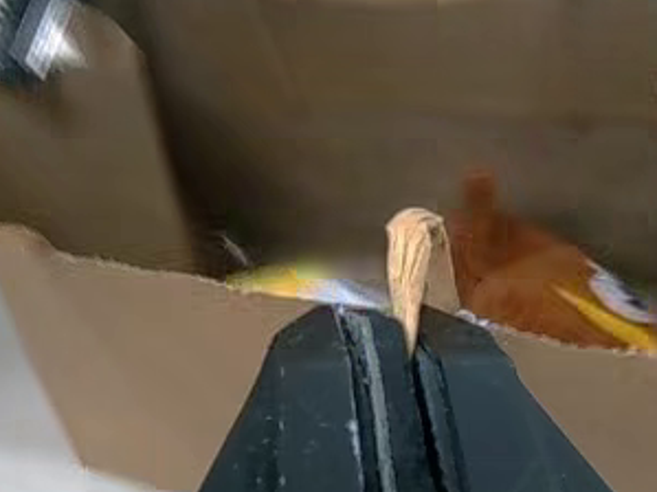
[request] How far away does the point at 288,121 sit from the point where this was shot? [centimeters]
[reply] It's about 27.7 cm away.
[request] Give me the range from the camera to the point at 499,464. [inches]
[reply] 2.6 in from the camera.
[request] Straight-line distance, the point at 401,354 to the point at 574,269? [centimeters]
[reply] It's about 20.9 cm.
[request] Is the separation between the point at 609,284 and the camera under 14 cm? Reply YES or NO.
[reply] NO
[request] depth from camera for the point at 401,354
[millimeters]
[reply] Its depth is about 80 mm.
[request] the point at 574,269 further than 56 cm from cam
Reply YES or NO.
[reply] NO
